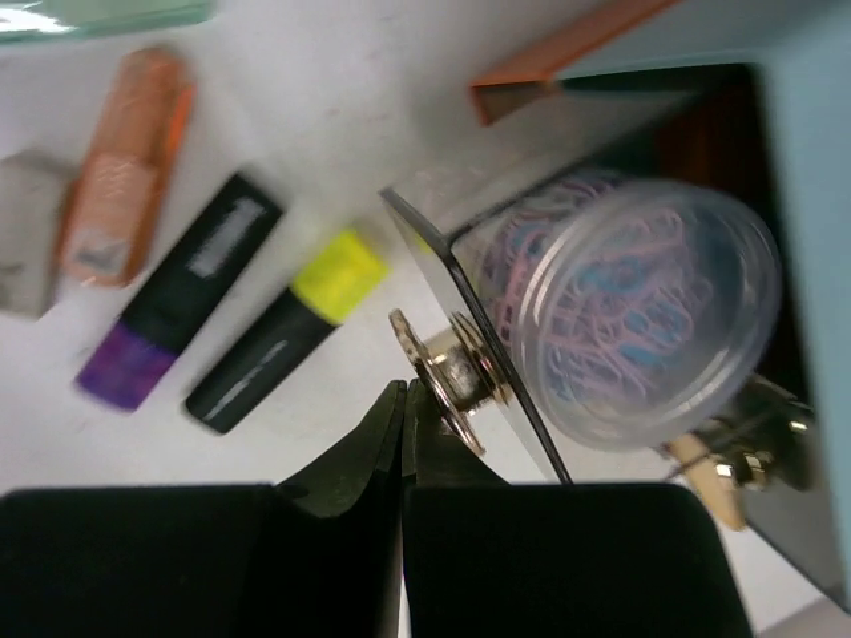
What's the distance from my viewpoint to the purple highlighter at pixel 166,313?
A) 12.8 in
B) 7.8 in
B

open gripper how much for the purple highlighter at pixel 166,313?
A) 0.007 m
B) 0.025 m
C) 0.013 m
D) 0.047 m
B

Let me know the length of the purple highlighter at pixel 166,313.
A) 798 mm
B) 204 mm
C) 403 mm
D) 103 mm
D

